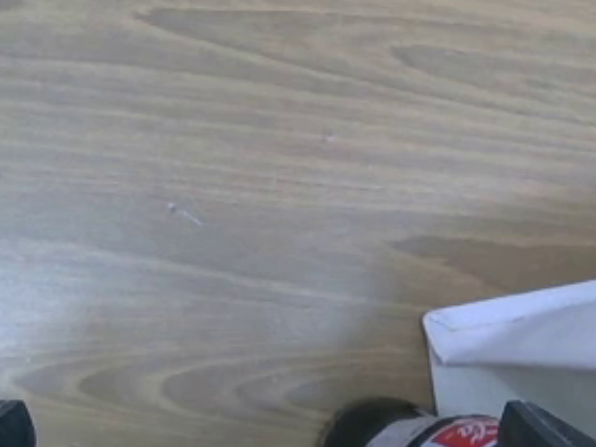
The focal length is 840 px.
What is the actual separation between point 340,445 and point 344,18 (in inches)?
7.99

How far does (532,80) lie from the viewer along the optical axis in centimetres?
43.7

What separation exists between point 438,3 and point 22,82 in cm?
20.4

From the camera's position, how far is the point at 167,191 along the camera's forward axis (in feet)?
1.252

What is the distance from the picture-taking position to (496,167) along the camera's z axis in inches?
16.73

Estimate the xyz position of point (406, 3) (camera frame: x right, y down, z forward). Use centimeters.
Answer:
(5.4, -10.7, 42.5)

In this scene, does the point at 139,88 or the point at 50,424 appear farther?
the point at 139,88

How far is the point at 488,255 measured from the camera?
0.417 metres

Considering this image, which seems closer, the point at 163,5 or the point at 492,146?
the point at 163,5

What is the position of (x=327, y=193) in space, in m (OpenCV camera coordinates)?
(0.014, -0.013, 0.400)

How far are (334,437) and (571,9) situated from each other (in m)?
0.254

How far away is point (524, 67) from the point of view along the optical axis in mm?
437

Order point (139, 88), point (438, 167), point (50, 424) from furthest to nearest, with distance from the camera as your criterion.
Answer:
point (438, 167) → point (139, 88) → point (50, 424)

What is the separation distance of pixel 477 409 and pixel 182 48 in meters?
0.217

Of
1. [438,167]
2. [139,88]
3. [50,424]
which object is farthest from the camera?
[438,167]

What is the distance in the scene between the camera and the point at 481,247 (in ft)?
1.368

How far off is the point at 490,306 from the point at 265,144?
0.134 metres

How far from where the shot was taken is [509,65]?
43.5cm

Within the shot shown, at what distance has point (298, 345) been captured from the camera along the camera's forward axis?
0.387m

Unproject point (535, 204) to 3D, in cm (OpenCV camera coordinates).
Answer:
(12.0, -0.9, 42.8)

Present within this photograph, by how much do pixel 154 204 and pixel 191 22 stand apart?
3.38 inches

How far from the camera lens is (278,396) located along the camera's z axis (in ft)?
1.250
